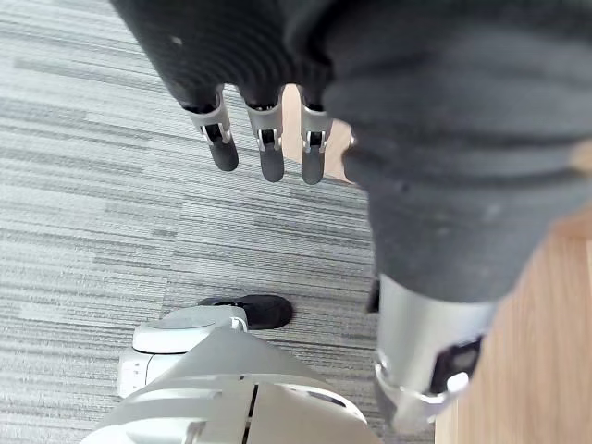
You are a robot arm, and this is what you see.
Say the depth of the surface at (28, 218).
54.7 cm
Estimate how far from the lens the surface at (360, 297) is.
64.1 cm
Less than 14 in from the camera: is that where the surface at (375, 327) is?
No
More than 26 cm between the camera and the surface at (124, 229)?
Yes
